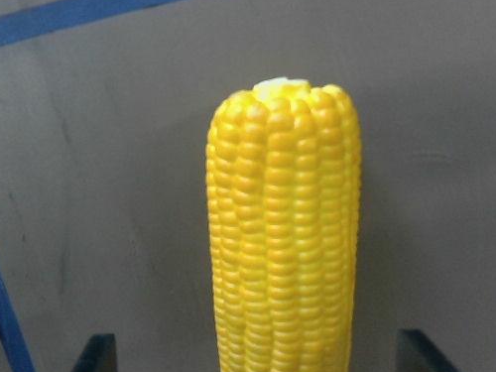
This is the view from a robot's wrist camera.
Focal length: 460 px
How far into the scene is the corn near (284, 256), counting from the camera?
(A) 265 mm
(B) 135 mm
B
Looking at the wrist feed, should the fingers be moved up or down to point at the corn near (284, 256)?
(A) down
(B) up
B
Which way is the corn near (284, 256) from the fingertips, left or right, and how far?
right by 7 mm
